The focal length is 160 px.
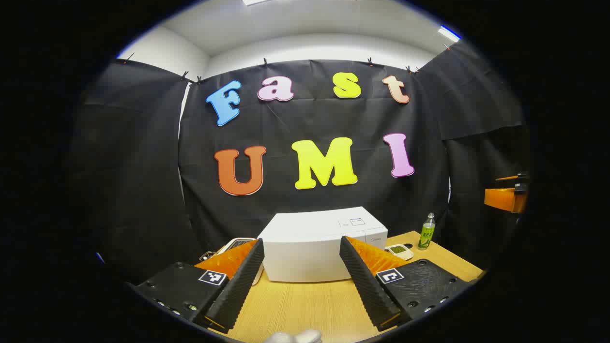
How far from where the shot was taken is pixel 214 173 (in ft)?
2.44

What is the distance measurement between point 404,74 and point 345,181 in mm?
1054

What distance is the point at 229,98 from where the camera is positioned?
76.7 centimetres

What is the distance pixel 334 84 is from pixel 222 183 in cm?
92.8

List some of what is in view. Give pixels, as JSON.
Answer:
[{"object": "plain white ceiling", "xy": [305, 26]}]

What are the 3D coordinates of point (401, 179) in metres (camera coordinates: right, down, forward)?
(0.553, 0.049, 0.766)

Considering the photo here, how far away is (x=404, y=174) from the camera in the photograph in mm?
763

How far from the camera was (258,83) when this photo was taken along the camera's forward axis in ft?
2.59

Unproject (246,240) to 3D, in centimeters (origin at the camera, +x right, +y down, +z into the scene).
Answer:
(-23.9, 31.9, 53.8)

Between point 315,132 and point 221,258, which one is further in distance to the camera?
point 315,132

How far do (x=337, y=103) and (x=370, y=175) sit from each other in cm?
50.4

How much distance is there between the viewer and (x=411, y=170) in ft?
2.50

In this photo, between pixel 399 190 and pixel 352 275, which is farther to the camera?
pixel 399 190

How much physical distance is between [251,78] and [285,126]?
0.48m

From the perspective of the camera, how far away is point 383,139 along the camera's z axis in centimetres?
78.9

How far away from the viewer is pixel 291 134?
80.0cm

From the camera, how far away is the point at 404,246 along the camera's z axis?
0.51 meters
